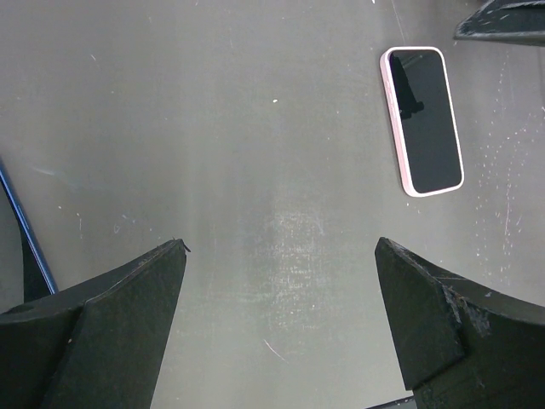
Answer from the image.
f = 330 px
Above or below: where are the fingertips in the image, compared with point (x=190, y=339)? above
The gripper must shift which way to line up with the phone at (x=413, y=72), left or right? right
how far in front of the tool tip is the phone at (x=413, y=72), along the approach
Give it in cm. 24.2
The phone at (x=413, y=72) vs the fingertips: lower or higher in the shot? higher
